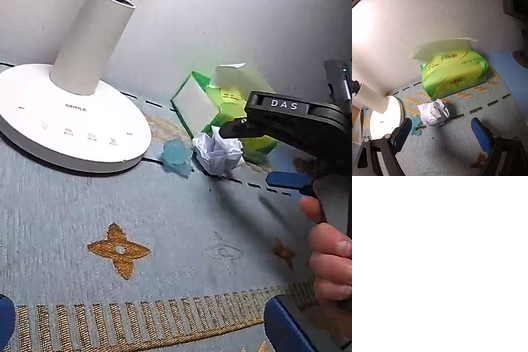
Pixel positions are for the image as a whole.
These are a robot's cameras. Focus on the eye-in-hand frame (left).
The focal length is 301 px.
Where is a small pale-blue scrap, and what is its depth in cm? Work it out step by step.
Position in the image: (178, 158)
Edges: (171, 171), (184, 141)
Size in the image = √((184 − 171)² + (171 − 141)²) = 33 px
True size ≈ 3.1 cm
Depth = focal length × true size ÷ size in the image = 301 × 3.1 ÷ 33 = 28.3 cm
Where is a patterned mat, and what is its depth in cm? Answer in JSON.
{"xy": [42, 226], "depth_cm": 17.9}
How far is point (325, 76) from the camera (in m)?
0.42
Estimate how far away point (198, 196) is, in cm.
28.5
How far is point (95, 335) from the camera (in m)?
0.15
